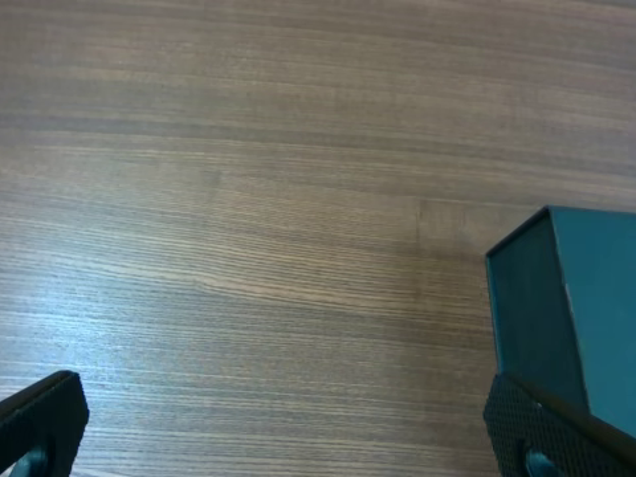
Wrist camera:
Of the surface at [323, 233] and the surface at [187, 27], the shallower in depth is the surface at [323, 233].
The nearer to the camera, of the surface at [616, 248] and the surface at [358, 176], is the surface at [616, 248].
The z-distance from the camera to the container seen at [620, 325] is 242 millimeters.
